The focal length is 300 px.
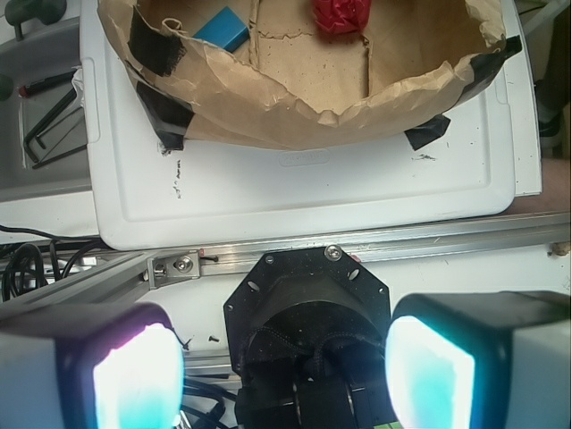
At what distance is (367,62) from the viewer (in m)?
0.281

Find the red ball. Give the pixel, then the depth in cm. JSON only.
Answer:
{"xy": [340, 15], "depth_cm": 24.3}

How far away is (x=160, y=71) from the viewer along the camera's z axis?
0.175m

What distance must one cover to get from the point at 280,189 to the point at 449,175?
0.167 metres

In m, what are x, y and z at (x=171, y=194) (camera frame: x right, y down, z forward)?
(-0.100, -0.024, 0.292)

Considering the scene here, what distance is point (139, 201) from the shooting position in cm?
29.2

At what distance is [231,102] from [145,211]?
0.174 meters

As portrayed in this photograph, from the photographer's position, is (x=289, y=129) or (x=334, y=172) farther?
(x=334, y=172)

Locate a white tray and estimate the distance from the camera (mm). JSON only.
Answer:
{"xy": [313, 191], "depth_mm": 288}

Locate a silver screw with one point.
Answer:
(332, 253)

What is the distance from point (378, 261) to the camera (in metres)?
0.289

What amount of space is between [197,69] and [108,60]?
7.64 inches

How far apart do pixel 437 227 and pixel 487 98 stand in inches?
5.60

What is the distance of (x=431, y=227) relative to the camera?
285 mm

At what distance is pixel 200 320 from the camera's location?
0.301 meters

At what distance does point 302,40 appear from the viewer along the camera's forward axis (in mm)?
278

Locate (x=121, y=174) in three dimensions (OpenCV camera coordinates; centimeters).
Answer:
(-15.1, -4.4, 29.3)

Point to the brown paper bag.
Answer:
(295,97)

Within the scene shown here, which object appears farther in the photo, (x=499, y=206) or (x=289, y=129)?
(x=499, y=206)

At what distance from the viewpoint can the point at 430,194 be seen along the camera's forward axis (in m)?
0.283
